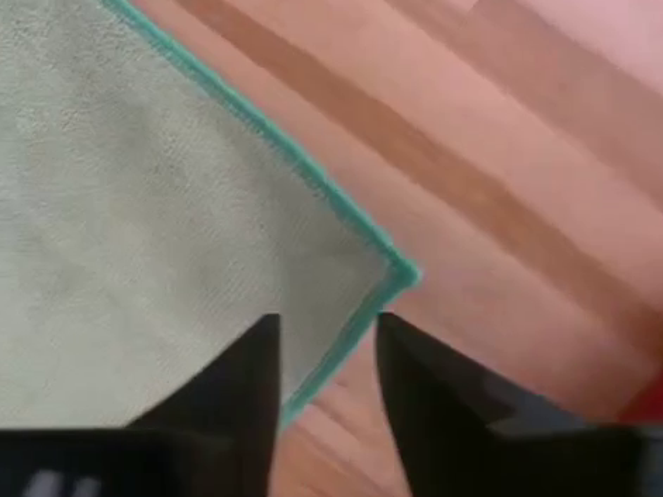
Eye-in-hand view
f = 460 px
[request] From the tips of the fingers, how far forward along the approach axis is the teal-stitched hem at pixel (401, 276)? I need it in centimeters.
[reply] 6.2 cm forward.
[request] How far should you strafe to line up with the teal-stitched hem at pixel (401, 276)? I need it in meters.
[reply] Approximately 0.031 m right.
